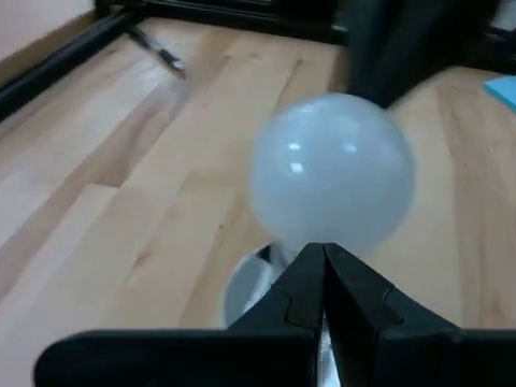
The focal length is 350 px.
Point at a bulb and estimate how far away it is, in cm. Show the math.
Location: (332, 175)
Edge pixels: (252, 170), (413, 175)
Apparent size = sqrt((413 - 252)**2 + (175 - 170)**2) = 161 px
Actual size ~ 5.8 cm
Distance = focal length * actual size / apparent size = 350 * 5.8 / 161 = 12.6 cm
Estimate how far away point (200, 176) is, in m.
0.294
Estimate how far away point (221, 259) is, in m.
0.241
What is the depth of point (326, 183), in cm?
11.6
